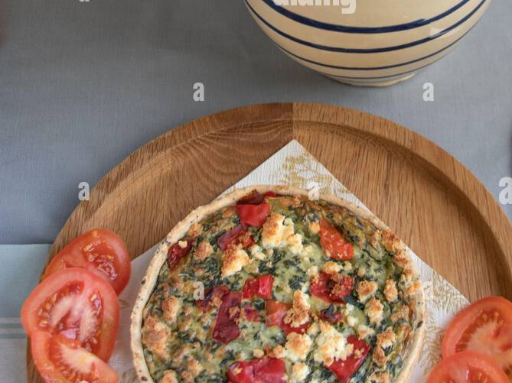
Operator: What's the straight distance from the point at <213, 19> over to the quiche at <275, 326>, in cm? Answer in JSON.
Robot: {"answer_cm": 26.4}
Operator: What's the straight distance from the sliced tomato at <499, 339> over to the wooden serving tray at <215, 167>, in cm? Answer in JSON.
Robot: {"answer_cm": 20.8}
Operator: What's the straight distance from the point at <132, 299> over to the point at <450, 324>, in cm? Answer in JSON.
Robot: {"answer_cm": 18.8}
